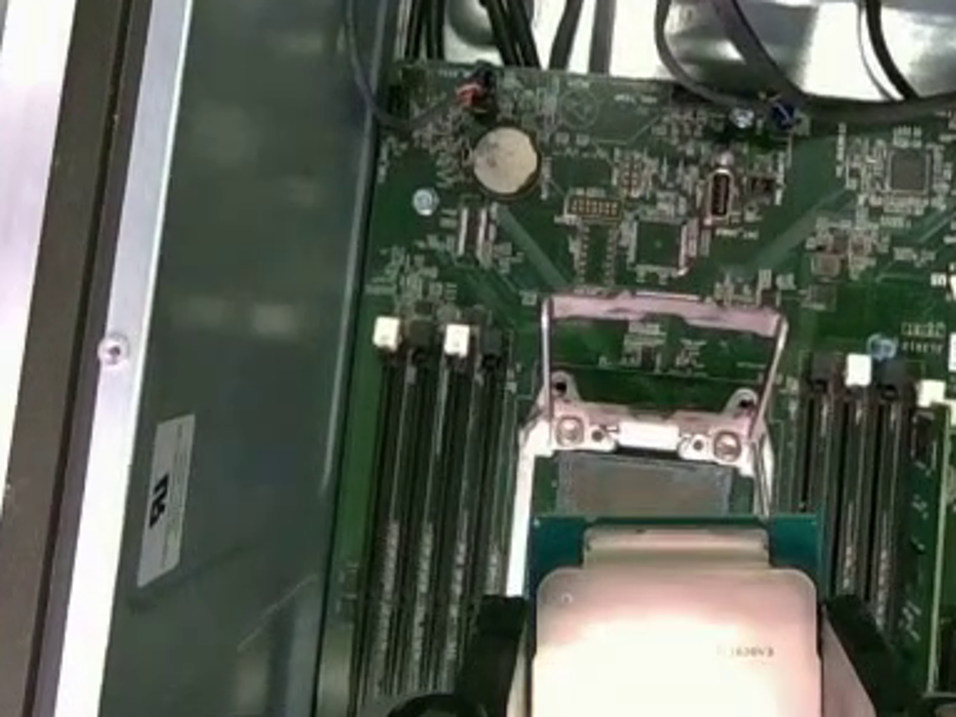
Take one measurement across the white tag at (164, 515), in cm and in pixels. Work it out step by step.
Real span ≈ 3.0 cm
Edges: (158, 575), (175, 419)
Apparent span = √((175 - 158)² + (575 - 419)²) = 157 px
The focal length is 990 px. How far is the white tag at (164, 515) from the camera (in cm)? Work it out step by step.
Depth = focal length × real span / apparent span = 990 × 3.0 / 157 = 18.9 cm
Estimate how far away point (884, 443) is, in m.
0.29
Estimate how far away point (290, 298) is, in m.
0.24
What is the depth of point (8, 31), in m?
0.33
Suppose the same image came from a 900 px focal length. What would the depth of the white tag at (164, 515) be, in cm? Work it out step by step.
Depth = focal length × real span / apparent span = 900 × 3.0 / 157 = 17.2 cm
